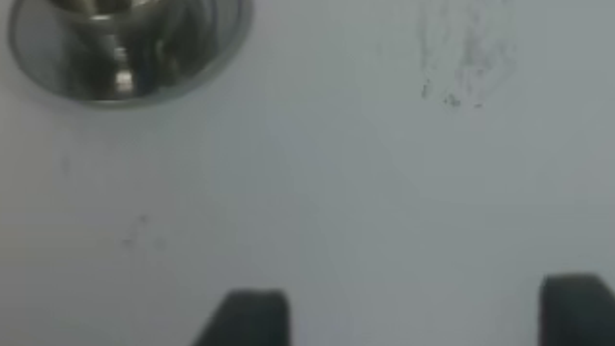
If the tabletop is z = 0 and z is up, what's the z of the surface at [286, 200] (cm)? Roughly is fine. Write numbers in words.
Zero centimetres.

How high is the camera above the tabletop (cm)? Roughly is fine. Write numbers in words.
Thirty-six centimetres.

